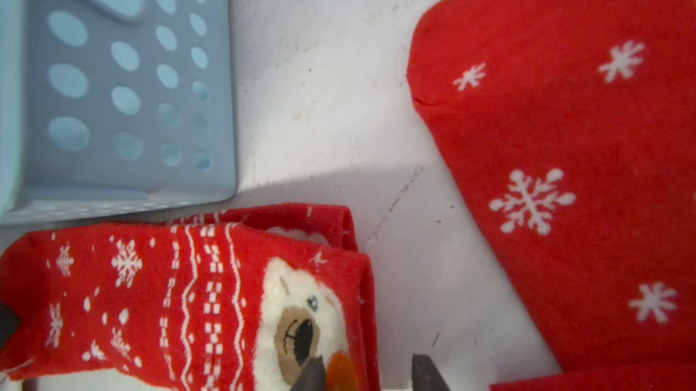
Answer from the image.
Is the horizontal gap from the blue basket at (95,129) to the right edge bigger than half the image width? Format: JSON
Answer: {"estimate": "yes"}
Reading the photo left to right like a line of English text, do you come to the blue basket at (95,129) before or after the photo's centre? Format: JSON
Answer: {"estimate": "before"}
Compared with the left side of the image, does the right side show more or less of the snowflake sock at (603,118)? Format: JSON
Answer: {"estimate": "more"}
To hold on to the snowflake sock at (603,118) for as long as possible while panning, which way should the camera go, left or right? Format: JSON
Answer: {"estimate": "right"}
